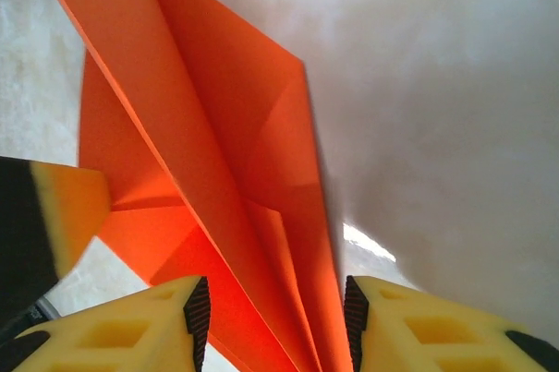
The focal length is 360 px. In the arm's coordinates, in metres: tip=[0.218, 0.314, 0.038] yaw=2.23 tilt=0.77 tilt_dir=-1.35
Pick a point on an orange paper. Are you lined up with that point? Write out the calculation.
Orange paper: at (198, 129)
Going straight down, the gripper lands at: (334, 259)
Offset right in the picture: about -0.044 m
Offset up in the picture: about 0.039 m
Picture right, in the arm's axes = (cos(yaw), sin(yaw)) = (cos(2.23), sin(2.23)) = (-0.612, 0.790)
Picture up, in the arm's axes = (-sin(yaw), cos(yaw)) = (-0.790, -0.612)
Move = offset right * picture right + offset up * picture up = -0.044 * (-0.612, 0.790) + 0.039 * (-0.790, -0.612) = (-0.004, -0.059) m
Target = tip + move = (0.218, 0.314) + (-0.004, -0.059) = (0.214, 0.255) m
Distance to move = sqrt((-0.004)^2 + (-0.059)^2) = 0.059 m
Lined up (within 0.02 m)? 0.059 >= 0.02, so no
